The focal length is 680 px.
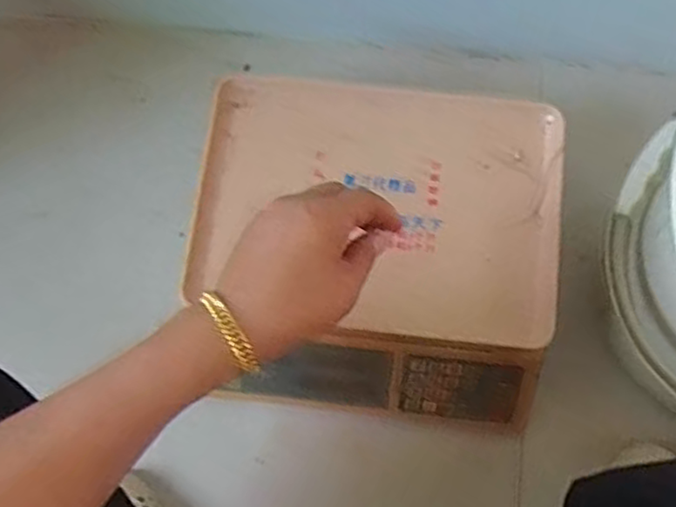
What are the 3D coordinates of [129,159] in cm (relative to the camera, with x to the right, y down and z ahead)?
(-24.2, -10.9, 79.7)

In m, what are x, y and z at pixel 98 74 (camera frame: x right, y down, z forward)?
(-0.272, -0.203, 0.783)

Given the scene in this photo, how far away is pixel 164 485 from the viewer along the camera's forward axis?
0.672 metres

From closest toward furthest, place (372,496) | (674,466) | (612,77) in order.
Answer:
(674,466), (372,496), (612,77)

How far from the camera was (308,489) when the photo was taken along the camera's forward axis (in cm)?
69.2

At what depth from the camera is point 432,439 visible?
0.691 metres

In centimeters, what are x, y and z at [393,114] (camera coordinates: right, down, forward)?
(5.4, -13.5, 65.9)

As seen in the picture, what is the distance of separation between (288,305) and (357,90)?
0.367m

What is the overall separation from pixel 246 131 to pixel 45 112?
0.914ft

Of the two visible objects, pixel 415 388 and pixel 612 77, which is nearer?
pixel 415 388

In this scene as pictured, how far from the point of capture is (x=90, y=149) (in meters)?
0.790

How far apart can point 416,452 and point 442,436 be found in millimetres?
31

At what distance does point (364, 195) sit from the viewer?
1.316ft

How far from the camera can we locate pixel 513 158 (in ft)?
2.073

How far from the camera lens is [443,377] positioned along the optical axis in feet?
2.117

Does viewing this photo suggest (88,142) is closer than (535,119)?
No

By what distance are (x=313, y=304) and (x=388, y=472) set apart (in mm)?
381

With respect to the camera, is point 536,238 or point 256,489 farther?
point 256,489

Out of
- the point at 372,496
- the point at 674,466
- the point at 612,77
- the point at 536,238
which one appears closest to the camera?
the point at 674,466

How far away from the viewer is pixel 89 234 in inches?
31.85

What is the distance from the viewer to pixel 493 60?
2.600ft

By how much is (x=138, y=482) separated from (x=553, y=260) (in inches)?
17.56

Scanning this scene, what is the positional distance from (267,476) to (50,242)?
1.256 ft
